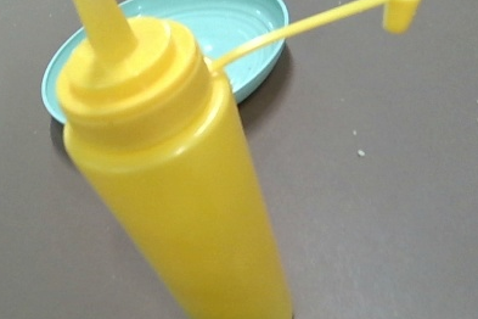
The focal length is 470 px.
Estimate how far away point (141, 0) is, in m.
0.434
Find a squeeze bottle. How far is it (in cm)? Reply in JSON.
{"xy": [152, 133], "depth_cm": 10.9}
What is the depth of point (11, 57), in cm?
48.0
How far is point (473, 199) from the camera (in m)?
0.236
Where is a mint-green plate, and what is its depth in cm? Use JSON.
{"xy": [225, 11], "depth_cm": 40.6}
